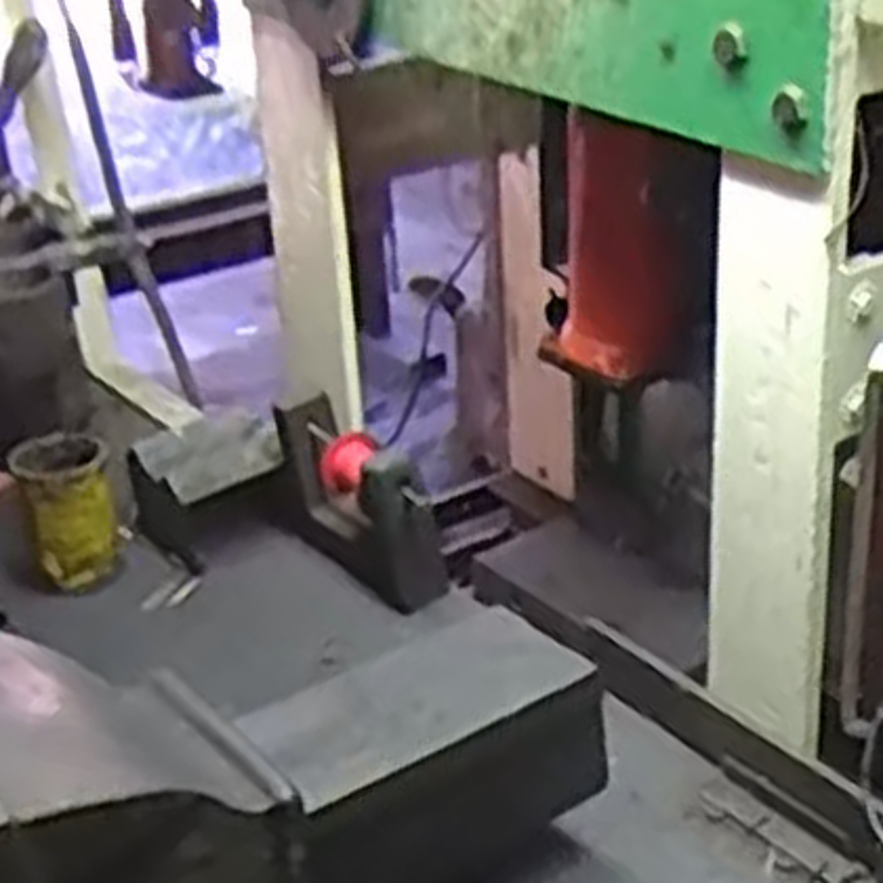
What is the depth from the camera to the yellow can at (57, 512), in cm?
128.4
